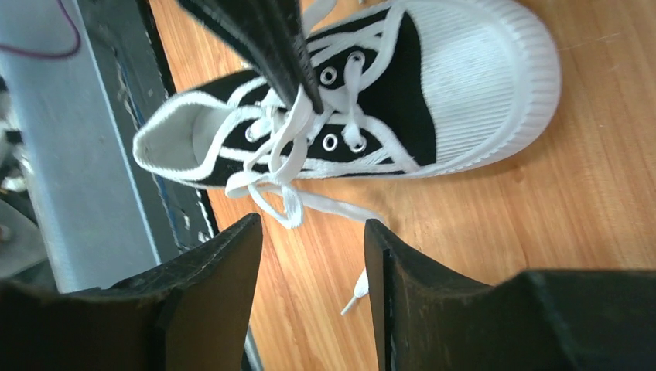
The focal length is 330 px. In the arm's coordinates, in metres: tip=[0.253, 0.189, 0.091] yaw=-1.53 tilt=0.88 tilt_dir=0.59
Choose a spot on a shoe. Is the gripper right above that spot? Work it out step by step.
Shoe: pixel (438, 69)
Where the gripper would land: (384, 193)
Error right in the image ≈ 0.044 m
Error up in the image ≈ 0.066 m
Image right, in the arm's axes = (cos(yaw), sin(yaw)) = (cos(-1.53), sin(-1.53)) = (0.041, -0.999)
Image up, in the arm's axes = (-sin(yaw), cos(yaw)) = (0.999, 0.041)
Move = error right * image right + error up * image up = 0.044 * (0.041, -0.999) + 0.066 * (0.999, 0.041) = (0.068, -0.041) m
New position = tip + move = (0.253, 0.189) + (0.068, -0.041) = (0.321, 0.148) m
Length of the move = sqrt(0.068^2 + (-0.041)^2) = 0.079 m
Lined up (within 0.02 m)? 0.079 >= 0.02, so no
